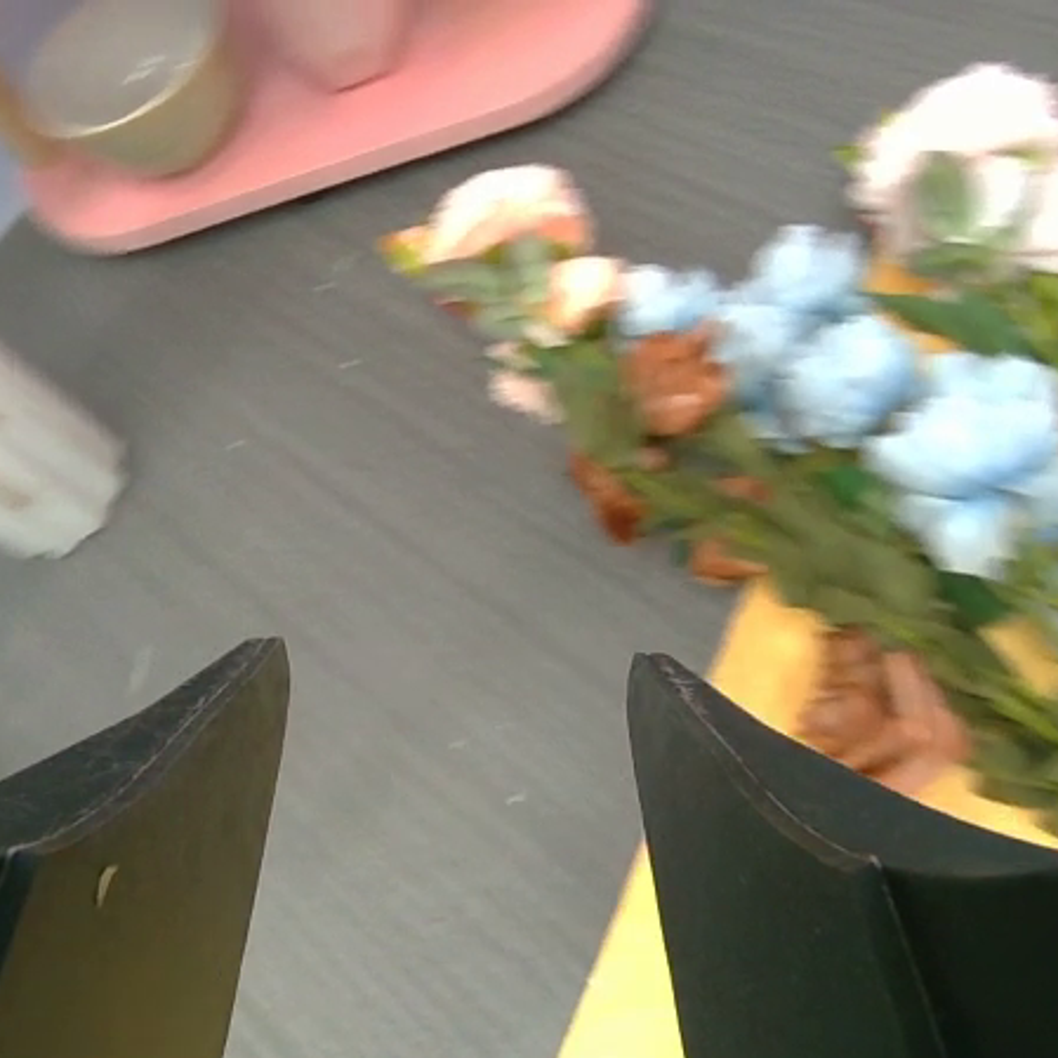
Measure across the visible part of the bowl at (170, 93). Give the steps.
True size ≈ 11.5 cm
Edges: (27, 88), (243, 88)
Size in pixels = 243 - 27 = 216 px
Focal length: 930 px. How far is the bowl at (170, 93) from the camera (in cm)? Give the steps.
Depth = focal length * true size / size in pixels = 930 * 11.5 / 216 = 49.5 cm
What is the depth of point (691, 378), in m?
0.320
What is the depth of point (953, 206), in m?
0.336
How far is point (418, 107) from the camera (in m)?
0.490
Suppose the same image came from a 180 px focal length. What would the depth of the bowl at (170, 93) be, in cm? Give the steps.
Depth = focal length * true size / size in pixels = 180 * 11.5 / 216 = 9.6 cm
